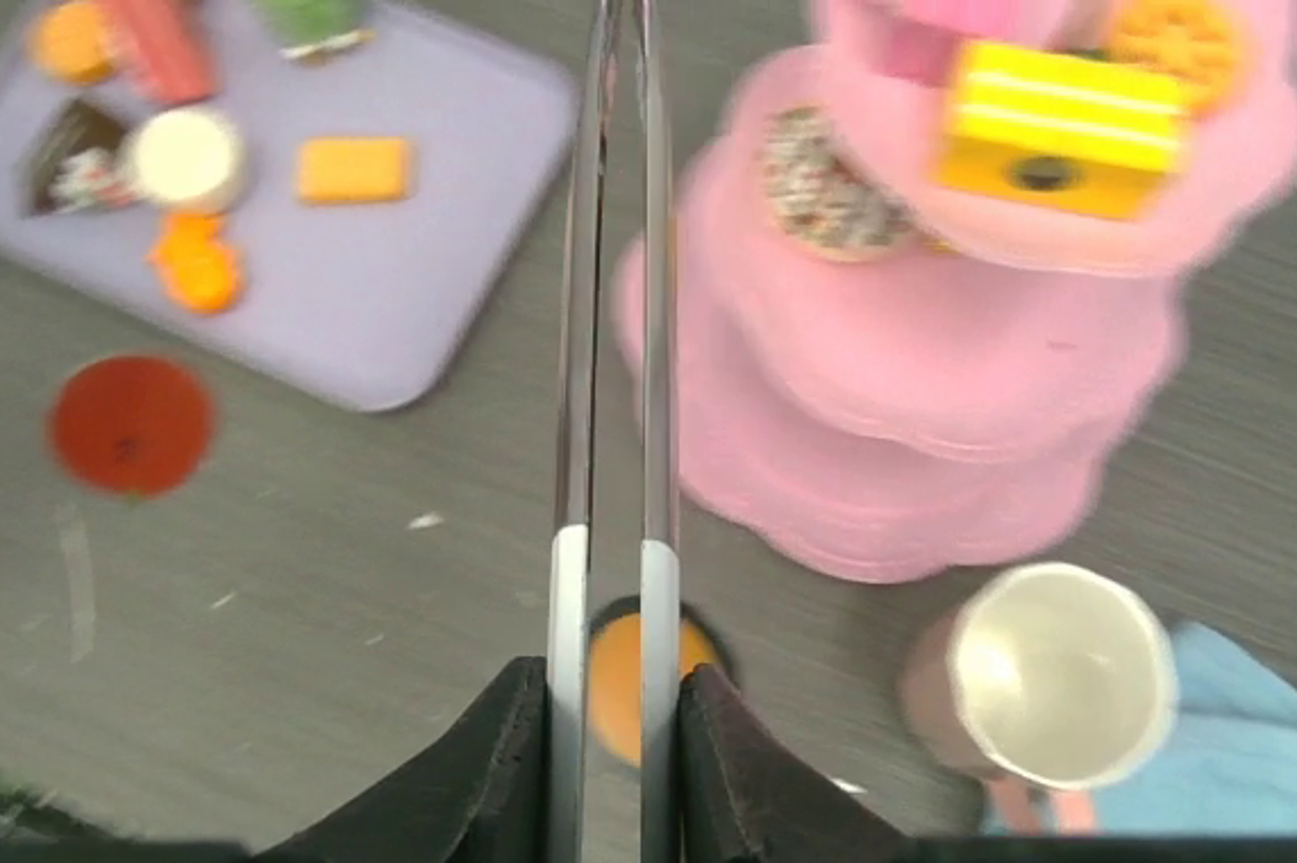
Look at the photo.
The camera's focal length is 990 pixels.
In this image, is the orange coaster at column 128, row 425 narrower than 62 millimeters? Reply YES or NO.
NO

Which sits in front relative to the camera, the orange coaster at column 128, row 425 or the blue towel at column 1279, row 766?
blue towel

i need the depth for the pink mug at column 1039, row 675
Give it in mm. No need to be exact. Number only.
447

Distance between the pink mug at column 1039, row 675 and the blue towel at column 1279, row 766 please
Give it in mm. No need to be exact. Number only.
103

